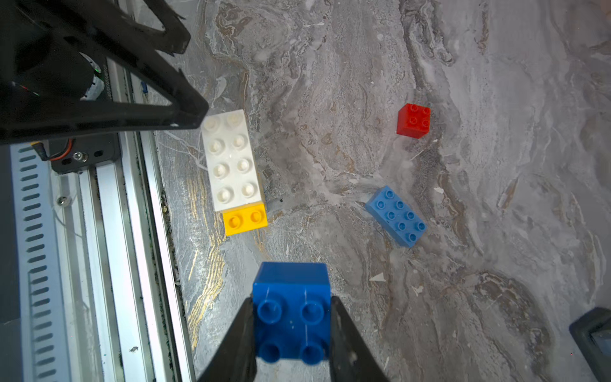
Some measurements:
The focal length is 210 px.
viewer distance to the small blue brick near x=291, y=285 (meters) = 0.088
pixel x=383, y=38-pixel x=51, y=301 closer to camera = pixel x=51, y=301
pixel x=240, y=177 depth estimate (meters) = 0.146
the small blue brick near x=291, y=285 to pixel x=422, y=33 dist (meters) = 0.392
